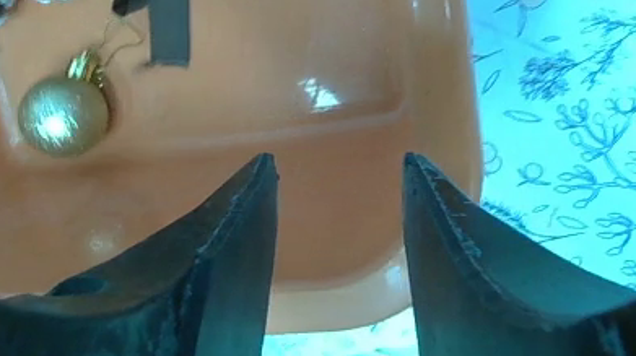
Prompt: To slide the gold ball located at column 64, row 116 to the nearest side edge of the photo, which way should it move, right or left?
Response: left

Prompt: If I push the gold ball from its right side, will it move away from the centre or toward the centre of the photo?
Response: away from the centre

